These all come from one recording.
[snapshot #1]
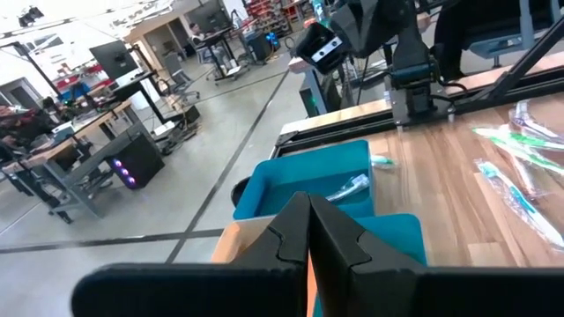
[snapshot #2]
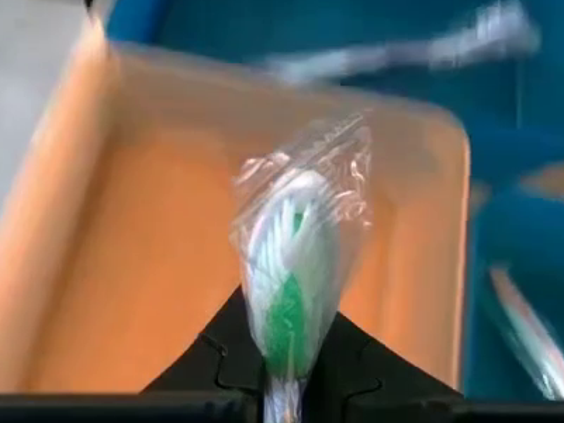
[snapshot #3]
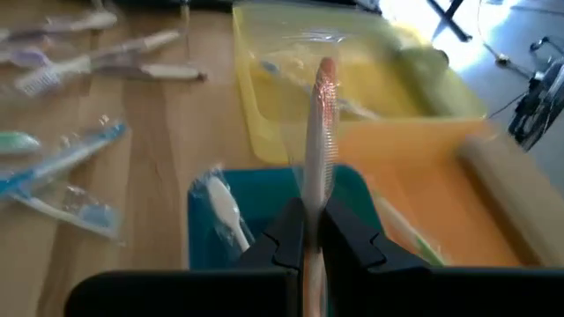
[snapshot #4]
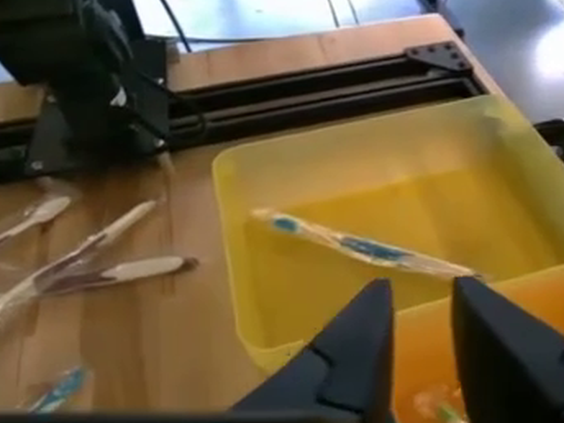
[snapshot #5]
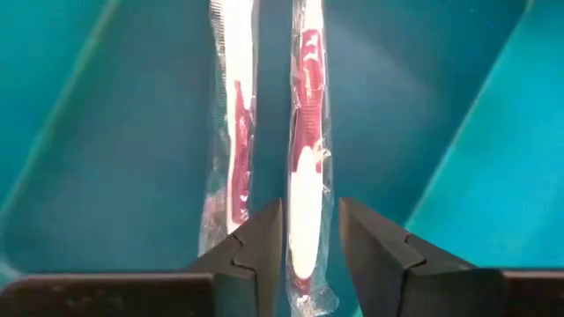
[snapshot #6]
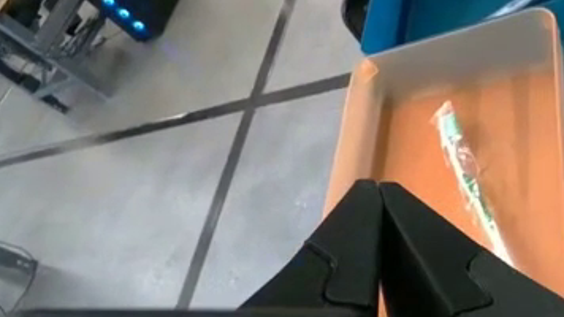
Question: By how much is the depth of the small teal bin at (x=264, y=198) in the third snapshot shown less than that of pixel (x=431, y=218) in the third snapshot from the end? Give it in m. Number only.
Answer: 0.2

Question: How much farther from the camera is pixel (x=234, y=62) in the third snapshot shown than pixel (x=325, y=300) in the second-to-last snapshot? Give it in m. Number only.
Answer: 0.2

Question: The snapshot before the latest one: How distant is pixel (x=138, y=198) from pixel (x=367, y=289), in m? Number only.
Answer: 0.1

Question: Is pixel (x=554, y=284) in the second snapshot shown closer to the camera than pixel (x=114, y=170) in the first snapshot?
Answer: yes

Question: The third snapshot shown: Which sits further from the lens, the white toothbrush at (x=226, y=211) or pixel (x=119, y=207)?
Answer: pixel (x=119, y=207)

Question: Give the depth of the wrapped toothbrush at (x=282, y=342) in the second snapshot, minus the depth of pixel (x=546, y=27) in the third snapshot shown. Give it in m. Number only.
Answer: -3.0

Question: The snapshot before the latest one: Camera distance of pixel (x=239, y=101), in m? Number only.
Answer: 0.1

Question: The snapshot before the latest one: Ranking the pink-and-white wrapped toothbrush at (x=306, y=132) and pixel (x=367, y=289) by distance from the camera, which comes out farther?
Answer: pink-and-white wrapped toothbrush at (x=306, y=132)

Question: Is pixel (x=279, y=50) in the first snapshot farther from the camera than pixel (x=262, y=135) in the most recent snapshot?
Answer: yes

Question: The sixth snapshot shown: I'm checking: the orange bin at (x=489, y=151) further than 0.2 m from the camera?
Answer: yes

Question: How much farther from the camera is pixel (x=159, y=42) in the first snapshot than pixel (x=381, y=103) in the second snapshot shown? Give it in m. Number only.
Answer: 5.4

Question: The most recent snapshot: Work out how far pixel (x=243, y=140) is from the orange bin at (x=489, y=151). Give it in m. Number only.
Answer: 1.8

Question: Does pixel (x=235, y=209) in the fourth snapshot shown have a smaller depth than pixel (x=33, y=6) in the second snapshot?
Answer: no

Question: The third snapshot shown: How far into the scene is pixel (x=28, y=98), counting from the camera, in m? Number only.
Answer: 0.3

